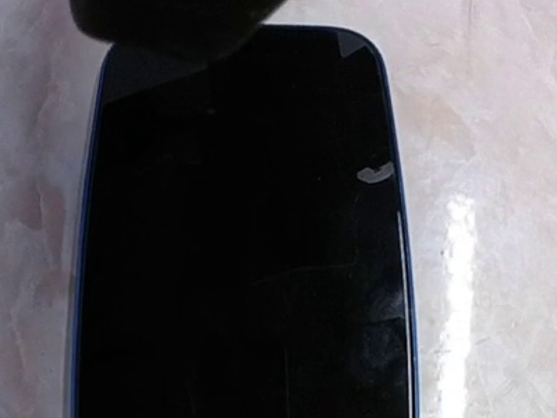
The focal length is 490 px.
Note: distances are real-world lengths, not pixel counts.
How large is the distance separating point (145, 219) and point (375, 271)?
0.051 metres

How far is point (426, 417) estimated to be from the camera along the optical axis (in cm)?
10.0

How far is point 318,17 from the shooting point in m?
0.133

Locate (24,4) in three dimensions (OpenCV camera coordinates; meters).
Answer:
(-0.080, -0.067, 0.134)

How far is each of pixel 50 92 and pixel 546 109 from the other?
14.0cm

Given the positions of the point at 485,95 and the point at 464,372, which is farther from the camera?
the point at 485,95

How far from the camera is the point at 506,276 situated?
0.111 m

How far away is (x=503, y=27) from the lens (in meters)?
0.136

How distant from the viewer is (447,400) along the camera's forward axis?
101mm

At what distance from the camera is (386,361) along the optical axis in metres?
0.099

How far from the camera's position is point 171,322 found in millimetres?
98

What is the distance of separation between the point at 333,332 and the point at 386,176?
0.038m

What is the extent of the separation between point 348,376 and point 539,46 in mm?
115

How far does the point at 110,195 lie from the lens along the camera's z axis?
107mm

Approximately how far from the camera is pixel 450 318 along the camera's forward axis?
0.107 m

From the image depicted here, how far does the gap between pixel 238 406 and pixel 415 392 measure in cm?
3.8

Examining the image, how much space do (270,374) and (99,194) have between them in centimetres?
5.5

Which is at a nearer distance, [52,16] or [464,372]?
[464,372]

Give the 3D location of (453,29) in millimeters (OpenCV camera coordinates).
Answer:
(52, -53, 134)

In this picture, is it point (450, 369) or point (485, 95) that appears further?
point (485, 95)

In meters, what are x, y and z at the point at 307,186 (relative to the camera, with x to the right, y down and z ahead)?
(0.006, -0.005, 0.110)
